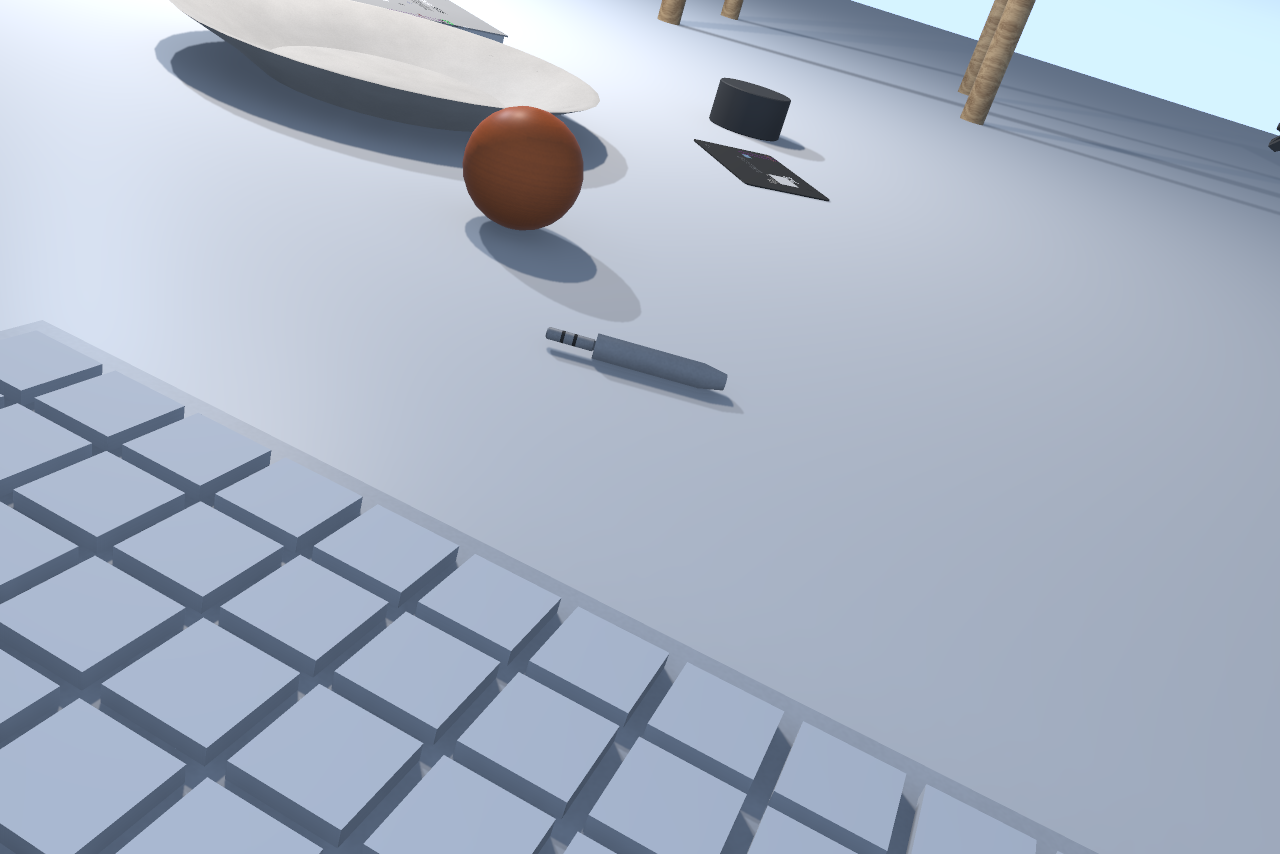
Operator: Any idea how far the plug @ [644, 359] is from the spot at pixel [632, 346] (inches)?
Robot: 0.2 inches
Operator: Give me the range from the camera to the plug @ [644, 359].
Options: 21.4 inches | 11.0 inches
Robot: 11.0 inches
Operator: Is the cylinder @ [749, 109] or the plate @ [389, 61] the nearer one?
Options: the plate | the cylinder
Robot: the plate
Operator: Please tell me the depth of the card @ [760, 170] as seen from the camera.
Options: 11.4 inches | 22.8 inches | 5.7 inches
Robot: 22.8 inches
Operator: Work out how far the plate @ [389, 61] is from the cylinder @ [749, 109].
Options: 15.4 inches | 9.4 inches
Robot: 9.4 inches
